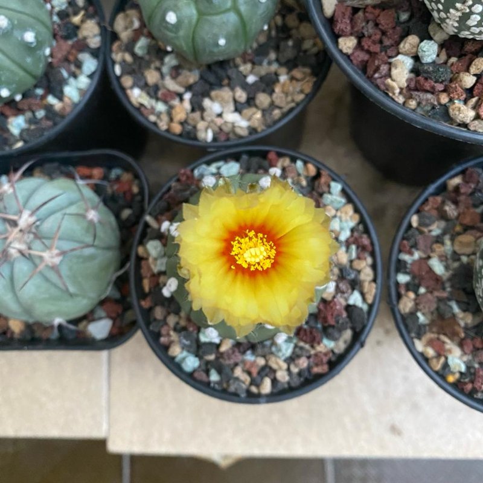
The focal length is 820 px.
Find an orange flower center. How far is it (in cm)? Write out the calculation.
Position in the image: (253, 251)
Endpoints: (231, 244), (275, 257)
Size in pixels = sqrt((275 - 231)**2 + (257 - 244)**2) = 46 px
Actual size ~ 1.4 cm
Depth = focal length * actual size / size in pixels = 820 * 1.4 / 46 = 25.0 cm
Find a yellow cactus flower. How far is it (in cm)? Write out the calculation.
Position in the image: (254, 255)
Endpoints: (179, 249), (329, 261)
Size in pixels = sqrt((329 - 179)**2 + (261 - 249)**2) = 150 px
Actual size ~ 4.7 cm
Depth = focal length * actual size / size in pixels = 820 * 4.7 / 150 = 25.7 cm
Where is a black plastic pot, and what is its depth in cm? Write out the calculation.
Position in the image: (287, 392)
Endpoints: (169, 369), (354, 193)
Size in pixels = sqrt((354 - 169)**2 + (369 - 193)**2) = 255 px
Actual size ~ 10.4 cm
Depth = focal length * actual size / size in pixels = 820 * 10.4 / 255 = 33.4 cm
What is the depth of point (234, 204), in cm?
25.4
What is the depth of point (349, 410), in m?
0.365
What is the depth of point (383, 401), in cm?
36.5
